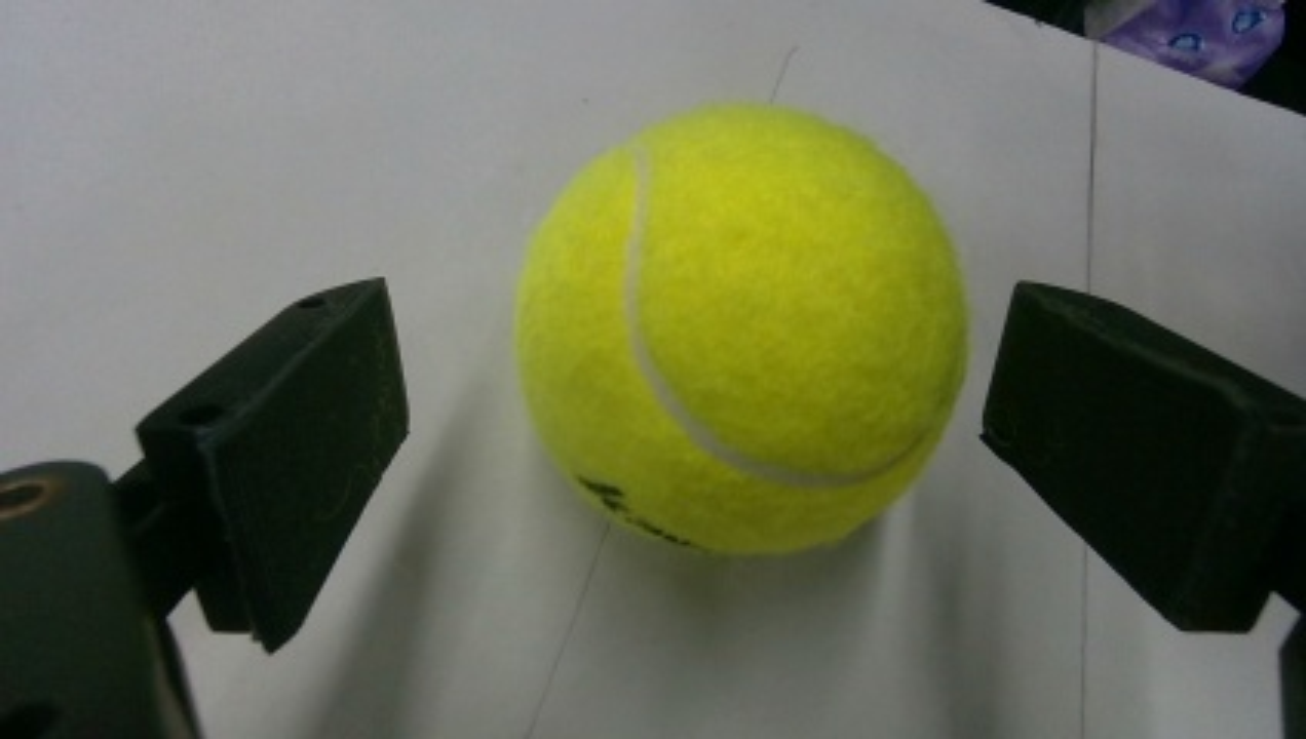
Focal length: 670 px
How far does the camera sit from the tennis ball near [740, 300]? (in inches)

The depth is 2.9 in.

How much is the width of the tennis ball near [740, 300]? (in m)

About 0.057 m, judging by the image.

